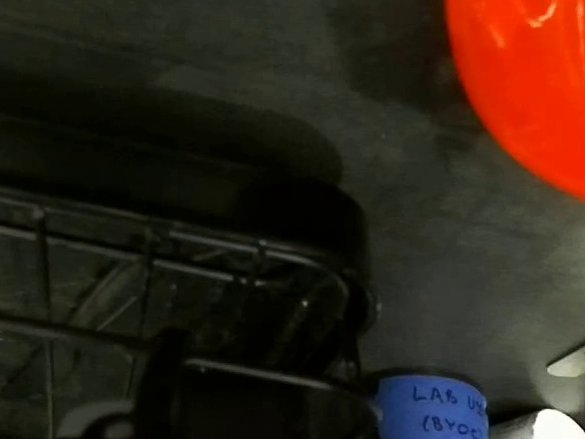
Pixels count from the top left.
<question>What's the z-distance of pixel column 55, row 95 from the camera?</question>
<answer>20.7 cm.</answer>
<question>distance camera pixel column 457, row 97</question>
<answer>20.1 cm.</answer>
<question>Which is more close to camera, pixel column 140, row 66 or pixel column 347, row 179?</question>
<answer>Pixel column 140, row 66.</answer>
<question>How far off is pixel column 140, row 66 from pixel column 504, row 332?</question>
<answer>18.3 cm.</answer>
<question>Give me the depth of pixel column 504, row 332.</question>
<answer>29.8 cm.</answer>
